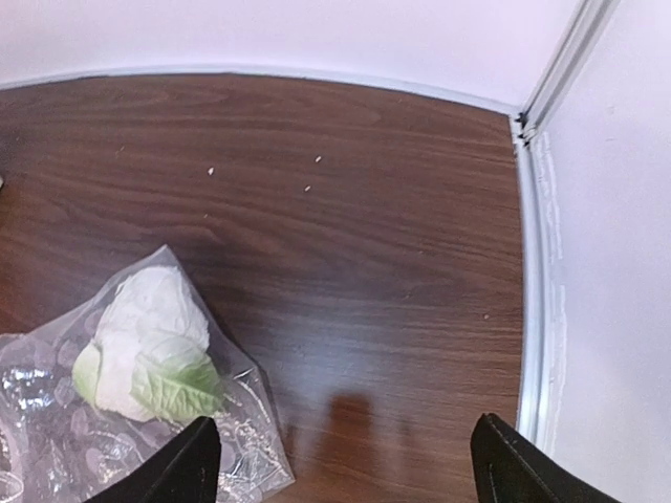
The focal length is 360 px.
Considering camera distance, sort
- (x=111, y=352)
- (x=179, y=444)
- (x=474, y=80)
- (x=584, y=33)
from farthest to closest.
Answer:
(x=474, y=80)
(x=584, y=33)
(x=111, y=352)
(x=179, y=444)

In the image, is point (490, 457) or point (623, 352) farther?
point (623, 352)

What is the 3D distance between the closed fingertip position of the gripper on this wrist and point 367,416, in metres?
0.186

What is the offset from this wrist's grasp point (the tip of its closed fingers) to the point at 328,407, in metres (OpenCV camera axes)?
(-0.011, 0.070, 0.171)

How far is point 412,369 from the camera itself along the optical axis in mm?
276

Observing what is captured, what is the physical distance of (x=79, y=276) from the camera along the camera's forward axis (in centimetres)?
29.9

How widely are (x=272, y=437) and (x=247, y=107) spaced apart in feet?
1.148

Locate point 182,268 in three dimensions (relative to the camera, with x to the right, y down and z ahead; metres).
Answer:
(-0.145, 0.018, 0.306)

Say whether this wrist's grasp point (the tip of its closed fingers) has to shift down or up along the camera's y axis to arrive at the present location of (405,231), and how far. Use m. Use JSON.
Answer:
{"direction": "up", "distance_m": 0.072}

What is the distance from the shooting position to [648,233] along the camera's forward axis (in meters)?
0.204

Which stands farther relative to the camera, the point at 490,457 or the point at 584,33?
the point at 584,33

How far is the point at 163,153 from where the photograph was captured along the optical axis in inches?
14.23

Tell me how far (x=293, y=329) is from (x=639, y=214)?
30.6 cm

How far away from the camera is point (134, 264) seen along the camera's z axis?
306 mm

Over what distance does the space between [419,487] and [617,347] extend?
7.60 inches

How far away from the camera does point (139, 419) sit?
0.633ft

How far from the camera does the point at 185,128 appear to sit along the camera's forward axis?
0.377 m

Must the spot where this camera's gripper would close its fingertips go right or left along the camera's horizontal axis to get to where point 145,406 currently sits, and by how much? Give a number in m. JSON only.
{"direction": "left", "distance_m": 0.126}

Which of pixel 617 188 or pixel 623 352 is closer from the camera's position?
pixel 623 352

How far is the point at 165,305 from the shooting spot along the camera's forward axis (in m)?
0.219

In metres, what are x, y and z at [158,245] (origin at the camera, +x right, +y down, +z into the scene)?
(-0.176, -0.004, 0.315)

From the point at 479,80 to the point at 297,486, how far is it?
1.580 ft

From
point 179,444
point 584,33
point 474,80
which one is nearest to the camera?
point 179,444

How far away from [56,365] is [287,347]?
0.241m

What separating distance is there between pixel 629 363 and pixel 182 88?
56.0cm

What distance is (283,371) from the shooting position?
0.896 ft

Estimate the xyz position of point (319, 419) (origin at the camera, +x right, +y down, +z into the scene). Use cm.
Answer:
(-1.7, 13.4, 25.8)
